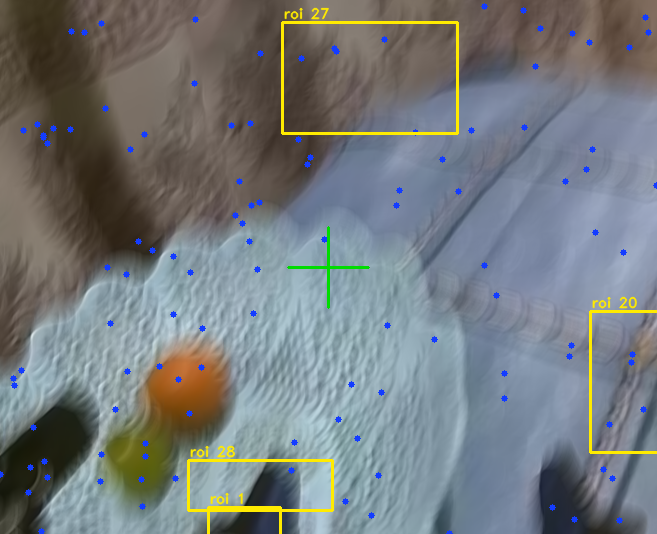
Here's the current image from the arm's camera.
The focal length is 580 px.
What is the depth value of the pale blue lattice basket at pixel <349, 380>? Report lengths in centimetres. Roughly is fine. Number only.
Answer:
23
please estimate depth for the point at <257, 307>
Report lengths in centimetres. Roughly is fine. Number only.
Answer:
26
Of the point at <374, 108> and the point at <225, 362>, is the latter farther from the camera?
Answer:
No
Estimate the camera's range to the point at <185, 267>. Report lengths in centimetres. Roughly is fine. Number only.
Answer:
27
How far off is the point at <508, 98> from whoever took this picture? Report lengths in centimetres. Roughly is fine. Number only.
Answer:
43
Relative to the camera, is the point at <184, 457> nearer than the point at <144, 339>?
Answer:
Yes
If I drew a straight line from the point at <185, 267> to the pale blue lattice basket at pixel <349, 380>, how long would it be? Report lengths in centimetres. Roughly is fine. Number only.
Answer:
10
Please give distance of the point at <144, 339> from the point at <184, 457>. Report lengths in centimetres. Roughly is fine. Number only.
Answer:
7
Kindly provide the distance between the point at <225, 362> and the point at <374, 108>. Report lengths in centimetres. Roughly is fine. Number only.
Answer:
26
